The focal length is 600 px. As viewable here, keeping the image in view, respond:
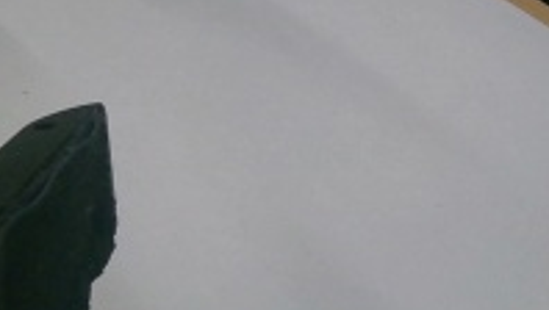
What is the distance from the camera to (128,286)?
7.18 inches

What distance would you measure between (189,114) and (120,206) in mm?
55

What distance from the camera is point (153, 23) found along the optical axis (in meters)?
0.280

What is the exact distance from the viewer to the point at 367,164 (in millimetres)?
251

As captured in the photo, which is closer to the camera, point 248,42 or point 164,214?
point 164,214

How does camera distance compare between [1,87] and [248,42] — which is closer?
[1,87]

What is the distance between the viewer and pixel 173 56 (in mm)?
266

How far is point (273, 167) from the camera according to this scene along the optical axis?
23.5cm

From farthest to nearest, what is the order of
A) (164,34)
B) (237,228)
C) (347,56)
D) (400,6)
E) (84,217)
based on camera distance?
(400,6), (347,56), (164,34), (237,228), (84,217)

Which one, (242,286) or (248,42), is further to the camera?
(248,42)

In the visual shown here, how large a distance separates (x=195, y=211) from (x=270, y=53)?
109 mm

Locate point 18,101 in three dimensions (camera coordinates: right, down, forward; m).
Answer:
(-0.093, -0.020, 0.221)

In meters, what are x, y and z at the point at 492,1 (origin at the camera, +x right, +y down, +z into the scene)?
(0.156, -0.110, 0.417)

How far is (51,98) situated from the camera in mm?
228

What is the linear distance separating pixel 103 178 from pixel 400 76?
0.240 metres

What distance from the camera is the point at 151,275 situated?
7.36 inches

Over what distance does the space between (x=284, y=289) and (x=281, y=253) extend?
0.045ft

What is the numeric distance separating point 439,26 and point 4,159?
32.6cm

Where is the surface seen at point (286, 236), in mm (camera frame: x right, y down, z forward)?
(5, 28, 212)

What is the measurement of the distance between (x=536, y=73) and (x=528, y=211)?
0.133 metres

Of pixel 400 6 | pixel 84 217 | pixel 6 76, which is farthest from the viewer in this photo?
pixel 400 6

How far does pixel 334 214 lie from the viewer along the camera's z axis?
0.226 metres

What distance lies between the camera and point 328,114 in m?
0.269
